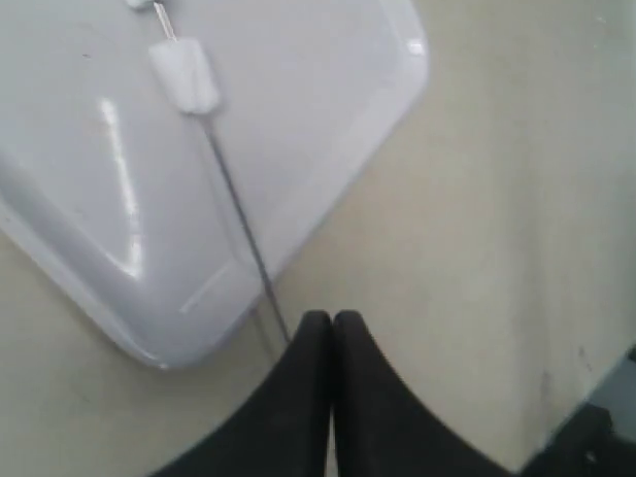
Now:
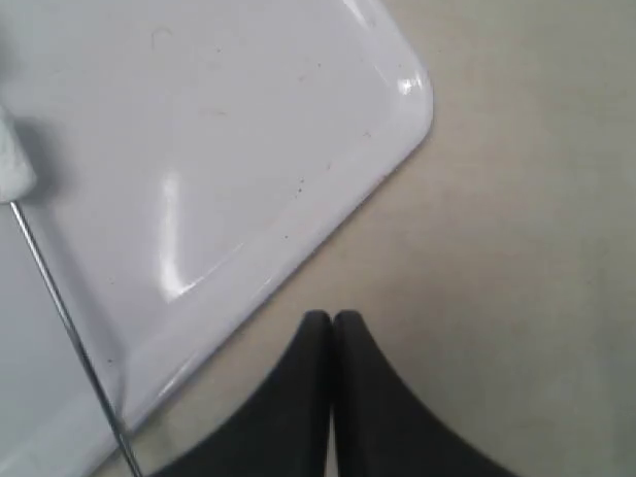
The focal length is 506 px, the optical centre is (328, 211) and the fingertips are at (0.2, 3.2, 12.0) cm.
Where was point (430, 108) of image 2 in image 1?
[427, 70]
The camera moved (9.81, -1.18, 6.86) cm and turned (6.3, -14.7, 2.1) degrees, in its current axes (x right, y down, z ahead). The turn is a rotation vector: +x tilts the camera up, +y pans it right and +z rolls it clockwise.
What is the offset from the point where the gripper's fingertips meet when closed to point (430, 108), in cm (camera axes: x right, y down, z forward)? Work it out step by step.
Match in image 1: (427, 70)
Lens distortion: small
Corrected for the turn = (427, 70) rotated by (-6.3, 14.7, -2.1) degrees = (563, 113)
Shift in x = 563 - 430 = 133 px
Pixels from centre = 563 - 328 = 235 px
Depth = (focal length · move right - pixels from centre · move ahead) / shift = (506 · 9.81 - 235 · 6.86) / 133 = (4963.86 - 1612.1) / 133 = 3351.76 / 133 = 25.2 cm
Right of the camera = (x - centre x) · depth / focal length = (430 - 328) · 25.2 / 506 = 5.1 cm
Down from the camera = (y - centre y) · depth / focal length = (108 - 211) · 25.2 / 506 = -5.1 cm
From the fingertips = (right, down, depth) - fingertips = (5.1, -5.1, 25.2) - (0.2, 3.2, 12.0) = (4.9, -8.3, 13.2) cm
Between the fingers? no
